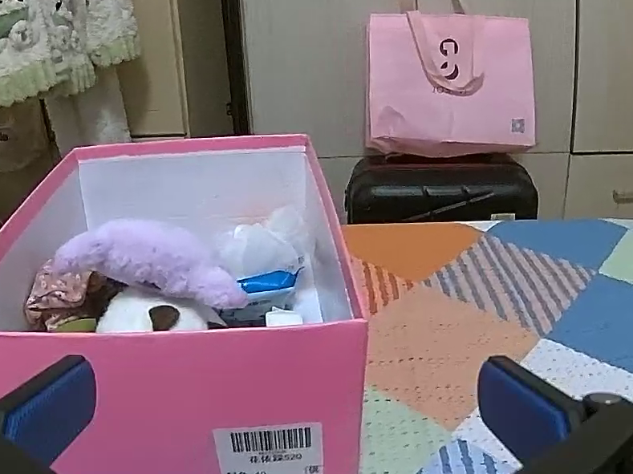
### The purple plush — how wide is it in reality? Measure in centimetres.
approximately 3.5 cm

### Pick the farther one: the pink box or the purple plush.
the purple plush

### Whats the length of the purple plush
Measure in centimetres.
approximately 8.9 cm

### Estimate, in the real 3D scene, the distance from the purple plush at (164, 257) to the pink box at (168, 394). Measure in centimetres.
approximately 8.8 cm

